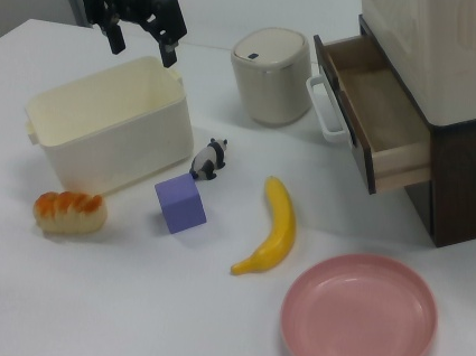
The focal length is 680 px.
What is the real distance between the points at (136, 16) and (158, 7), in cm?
4.3
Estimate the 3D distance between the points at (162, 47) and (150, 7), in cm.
5.7
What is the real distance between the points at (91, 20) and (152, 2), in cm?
12.3
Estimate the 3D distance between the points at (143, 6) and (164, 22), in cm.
3.4
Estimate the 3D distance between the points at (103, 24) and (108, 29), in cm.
1.0
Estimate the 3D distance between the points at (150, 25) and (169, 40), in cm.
3.3
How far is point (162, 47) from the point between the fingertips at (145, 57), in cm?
6.0
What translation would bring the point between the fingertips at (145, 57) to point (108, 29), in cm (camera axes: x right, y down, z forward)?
-4.8, -3.7, -1.1
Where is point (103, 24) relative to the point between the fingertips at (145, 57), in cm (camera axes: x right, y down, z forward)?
-5.3, -4.5, -1.6
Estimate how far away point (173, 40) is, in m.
0.869
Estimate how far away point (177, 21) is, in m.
0.875
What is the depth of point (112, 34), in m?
0.935
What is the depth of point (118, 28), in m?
0.942
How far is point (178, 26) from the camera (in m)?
0.878
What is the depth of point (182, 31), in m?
0.879
